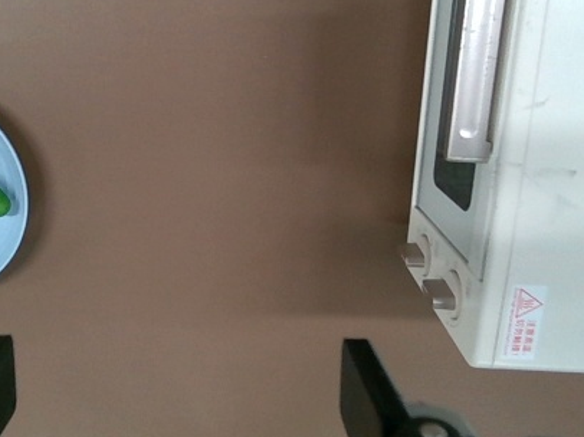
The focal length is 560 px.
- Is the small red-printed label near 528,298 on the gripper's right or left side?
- Right.
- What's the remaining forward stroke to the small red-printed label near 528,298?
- About 0.197 m.
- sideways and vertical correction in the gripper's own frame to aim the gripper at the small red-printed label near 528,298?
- Right 0.207 m, then down 0.070 m.
